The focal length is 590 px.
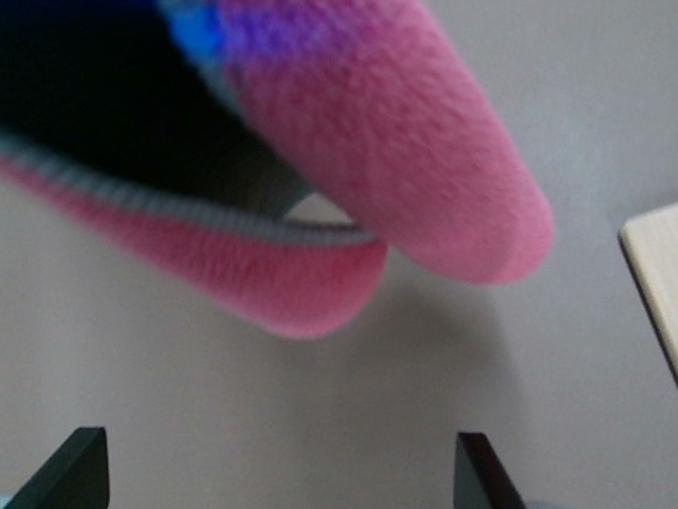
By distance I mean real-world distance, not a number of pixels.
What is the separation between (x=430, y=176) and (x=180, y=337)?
363 mm

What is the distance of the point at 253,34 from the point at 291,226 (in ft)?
0.179

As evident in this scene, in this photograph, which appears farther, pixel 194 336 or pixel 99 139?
pixel 194 336

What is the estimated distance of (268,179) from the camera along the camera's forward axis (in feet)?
0.679

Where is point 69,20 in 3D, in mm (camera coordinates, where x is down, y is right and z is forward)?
(-56, -64, 136)

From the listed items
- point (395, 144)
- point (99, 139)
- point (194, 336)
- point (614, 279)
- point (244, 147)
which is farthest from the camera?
point (194, 336)

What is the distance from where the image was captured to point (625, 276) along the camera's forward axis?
0.371 m

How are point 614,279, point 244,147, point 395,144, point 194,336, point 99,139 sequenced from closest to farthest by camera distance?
point 395,144
point 99,139
point 244,147
point 614,279
point 194,336

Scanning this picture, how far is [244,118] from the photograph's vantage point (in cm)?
12.4

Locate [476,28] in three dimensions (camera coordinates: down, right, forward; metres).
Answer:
(-0.166, 0.100, 0.425)

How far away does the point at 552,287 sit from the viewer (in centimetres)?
38.2

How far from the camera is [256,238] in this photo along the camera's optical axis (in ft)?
0.463

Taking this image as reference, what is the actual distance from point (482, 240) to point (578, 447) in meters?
0.270

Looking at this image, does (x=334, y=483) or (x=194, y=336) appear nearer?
(x=334, y=483)

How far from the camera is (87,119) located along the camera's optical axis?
0.150 meters

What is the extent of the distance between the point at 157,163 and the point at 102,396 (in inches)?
13.69

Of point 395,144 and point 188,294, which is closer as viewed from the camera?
point 395,144

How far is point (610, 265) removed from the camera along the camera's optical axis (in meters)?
0.374

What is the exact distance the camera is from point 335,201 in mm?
140

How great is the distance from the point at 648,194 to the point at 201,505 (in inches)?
14.48

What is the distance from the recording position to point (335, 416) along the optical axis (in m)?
0.407

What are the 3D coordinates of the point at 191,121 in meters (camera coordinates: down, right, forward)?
(-0.039, -0.043, 0.170)

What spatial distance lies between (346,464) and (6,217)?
0.370m
